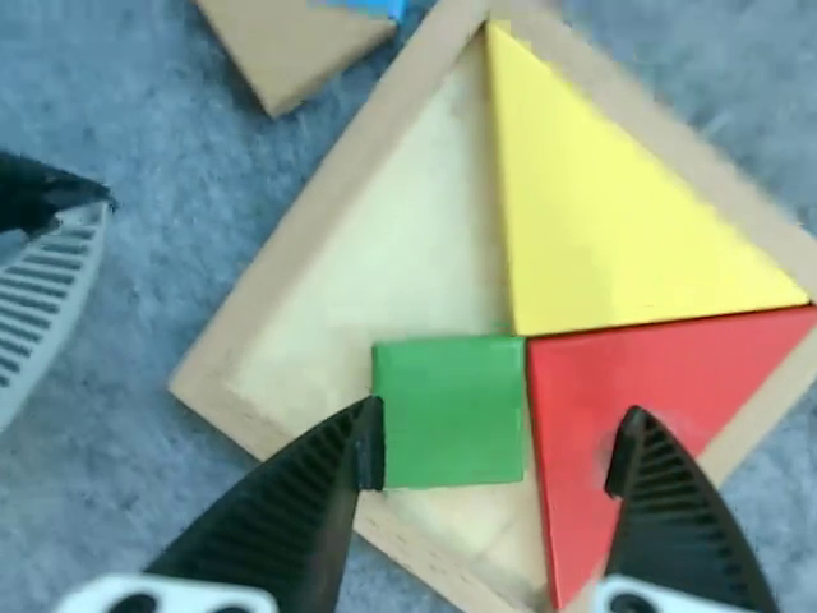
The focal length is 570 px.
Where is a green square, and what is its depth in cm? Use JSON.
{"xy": [452, 392], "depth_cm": 13.4}
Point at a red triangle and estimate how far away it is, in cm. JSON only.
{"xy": [691, 370], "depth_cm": 13.3}
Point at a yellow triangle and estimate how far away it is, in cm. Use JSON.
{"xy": [614, 243], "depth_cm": 12.9}
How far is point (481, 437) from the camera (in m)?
0.14
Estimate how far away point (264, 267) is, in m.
0.13
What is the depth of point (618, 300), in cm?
13.1
